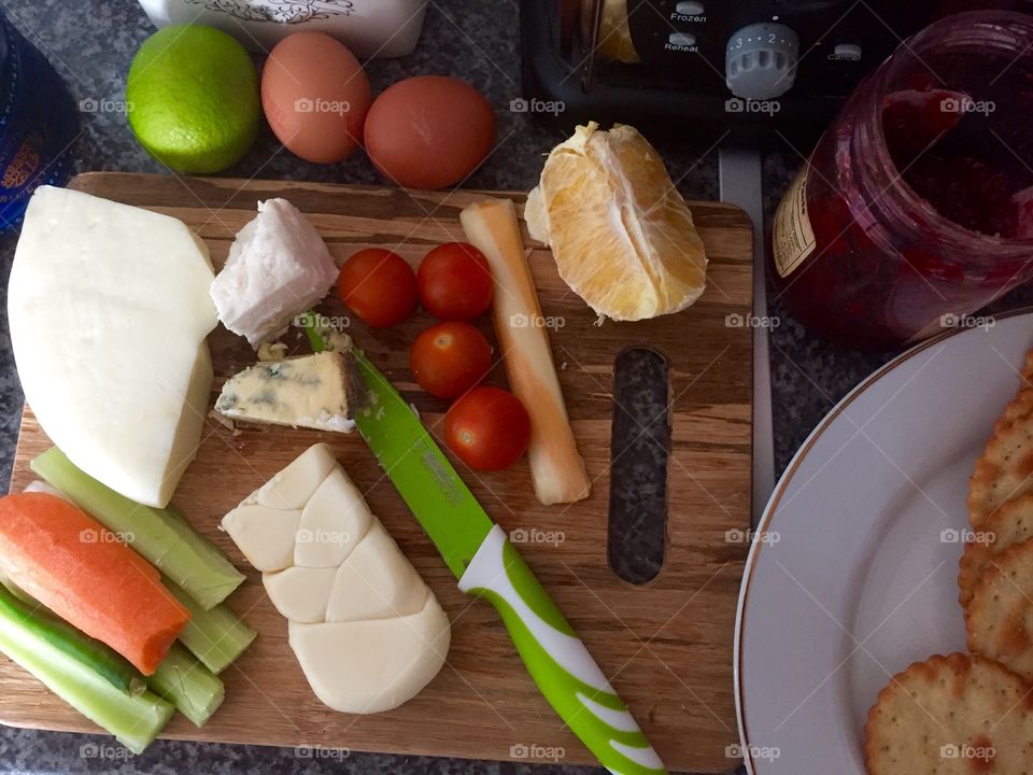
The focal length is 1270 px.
the green lime near [194, 98] width estimate: 5.1cm
the celery stick near [147, 531] width (real): 1.9cm
object width the cheese stick near [526, 352]: 1.9cm
width (the white cheese wedge near [113, 337]): 7.8cm
Euclidean distance the blue cheese wedge near [294, 393] to the cheese stick near [526, 352]: 9.2cm
the blue cheese wedge near [294, 393] est. width: 2.6cm
width of the peeled orange near [617, 225]: 5.3cm
